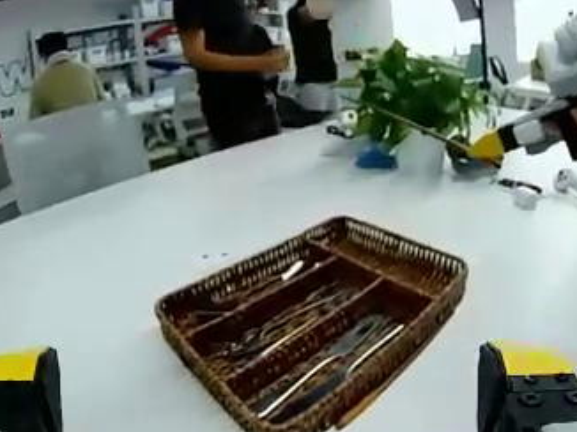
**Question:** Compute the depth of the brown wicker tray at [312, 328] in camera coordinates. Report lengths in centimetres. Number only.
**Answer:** 41.0

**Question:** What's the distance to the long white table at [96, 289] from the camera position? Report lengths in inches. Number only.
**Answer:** 22.2

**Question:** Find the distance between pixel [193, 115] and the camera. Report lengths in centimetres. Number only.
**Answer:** 280.5

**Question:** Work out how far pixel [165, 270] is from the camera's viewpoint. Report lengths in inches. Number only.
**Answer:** 24.2

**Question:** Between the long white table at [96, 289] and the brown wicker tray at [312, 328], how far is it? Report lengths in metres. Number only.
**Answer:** 0.382

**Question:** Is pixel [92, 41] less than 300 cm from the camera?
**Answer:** no

